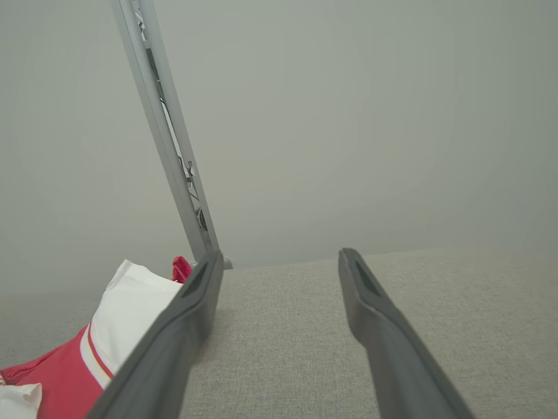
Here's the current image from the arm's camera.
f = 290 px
(1) Tell me which of pixel (82, 277) and pixel (471, 212) is more distant from the lens.
Solution: pixel (82, 277)
(2) How far would I have to move to get from pixel (442, 302) to pixel (104, 75) in a straight line?
Solution: 72.7cm
(3) What's the camera's distance to pixel (540, 185)?
Solution: 61.8cm
(4) Which one is closer up, pixel (442, 302) or pixel (47, 42)?
Solution: pixel (442, 302)
(5) How far apart are pixel (540, 185) and pixel (47, 42) in real space, point to point?
Solution: 108.3cm
(6) What's the camera's distance to pixel (177, 56)?
Solution: 59.7cm
